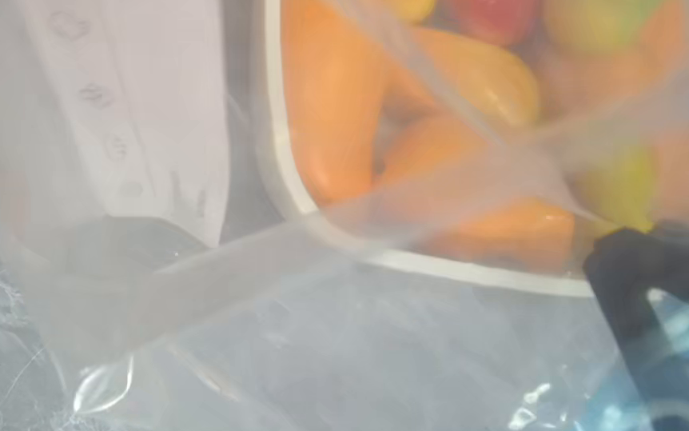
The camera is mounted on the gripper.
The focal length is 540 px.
Find the distance between the point at [161, 398] and the camera.
Answer: 290 mm
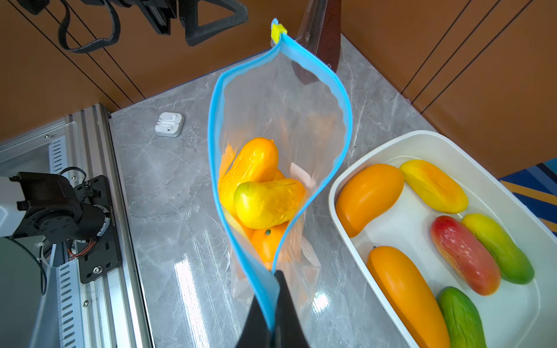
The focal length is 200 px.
Find the distance between the point at [385, 171] and the camera.
Answer: 359 mm
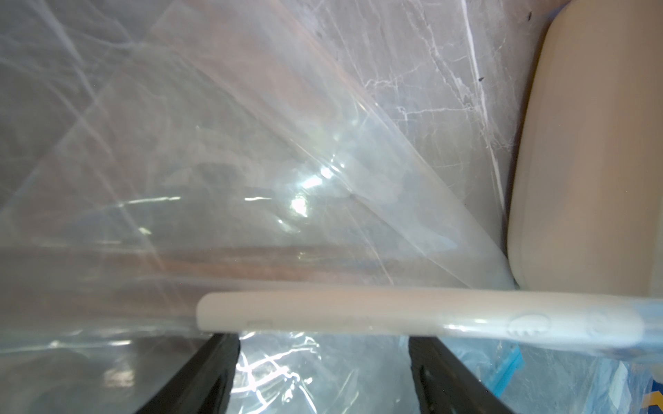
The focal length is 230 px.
Find the distance between the point at [318, 138] and the camera.
Answer: 109 mm
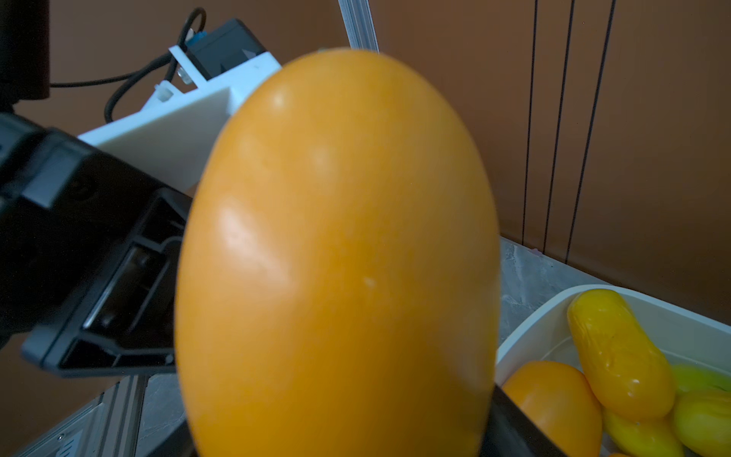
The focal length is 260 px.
Find the distance between the point at [628, 192] and the camera.
Answer: 320 mm
